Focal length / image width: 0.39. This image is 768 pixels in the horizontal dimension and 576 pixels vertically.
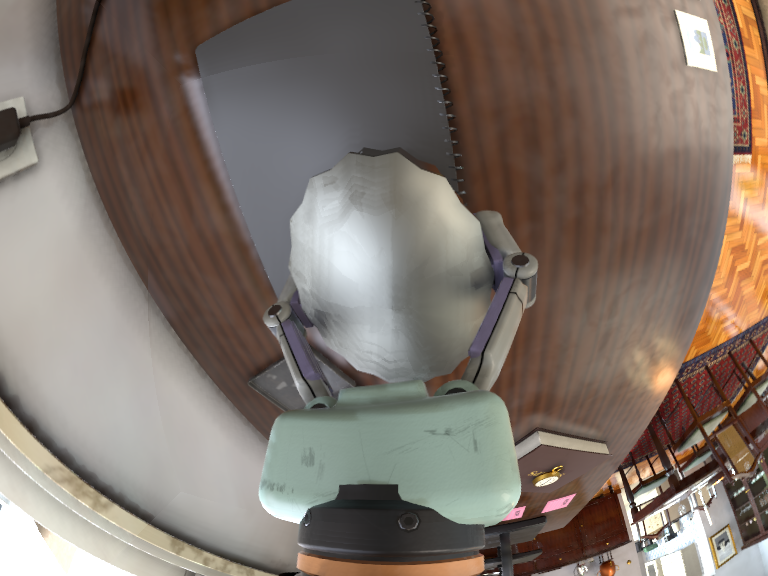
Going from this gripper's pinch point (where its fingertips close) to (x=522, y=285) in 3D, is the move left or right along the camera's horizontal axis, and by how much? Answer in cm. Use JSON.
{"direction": "right", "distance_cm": 3.8}

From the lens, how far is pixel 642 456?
2.14 meters

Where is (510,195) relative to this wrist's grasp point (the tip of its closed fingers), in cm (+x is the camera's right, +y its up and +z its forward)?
(8.2, 5.0, 5.9)

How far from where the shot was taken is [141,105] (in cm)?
15.7

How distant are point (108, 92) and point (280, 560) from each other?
2.169ft

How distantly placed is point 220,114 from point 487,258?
189 mm

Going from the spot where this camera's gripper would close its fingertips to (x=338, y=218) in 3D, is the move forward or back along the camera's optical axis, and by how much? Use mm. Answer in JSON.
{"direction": "back", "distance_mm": 42}

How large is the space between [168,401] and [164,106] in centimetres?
31.0

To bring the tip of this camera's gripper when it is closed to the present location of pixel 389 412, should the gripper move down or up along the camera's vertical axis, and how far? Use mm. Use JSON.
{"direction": "down", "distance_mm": 39}

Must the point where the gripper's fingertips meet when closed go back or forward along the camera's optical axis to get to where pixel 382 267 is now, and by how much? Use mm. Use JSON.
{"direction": "back", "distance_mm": 37}

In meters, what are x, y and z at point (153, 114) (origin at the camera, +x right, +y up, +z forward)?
(-0.185, 0.140, 0.163)

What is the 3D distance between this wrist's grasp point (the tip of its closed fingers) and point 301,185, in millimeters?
96

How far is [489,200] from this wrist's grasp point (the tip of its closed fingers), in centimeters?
10.3

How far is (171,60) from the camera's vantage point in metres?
0.14

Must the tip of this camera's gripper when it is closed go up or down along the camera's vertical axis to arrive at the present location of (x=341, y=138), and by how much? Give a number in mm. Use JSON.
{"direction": "up", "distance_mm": 77}

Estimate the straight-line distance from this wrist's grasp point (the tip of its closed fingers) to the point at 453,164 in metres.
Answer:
0.08

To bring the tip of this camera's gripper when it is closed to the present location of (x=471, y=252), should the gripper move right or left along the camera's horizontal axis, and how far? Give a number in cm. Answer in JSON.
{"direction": "right", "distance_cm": 2.3}

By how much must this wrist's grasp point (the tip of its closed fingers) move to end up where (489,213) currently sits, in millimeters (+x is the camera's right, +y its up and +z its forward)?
(39, 17, -12)

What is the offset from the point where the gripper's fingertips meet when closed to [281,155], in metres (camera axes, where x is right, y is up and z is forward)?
(-0.071, 0.071, 0.044)

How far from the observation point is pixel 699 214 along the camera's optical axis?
0.543 ft
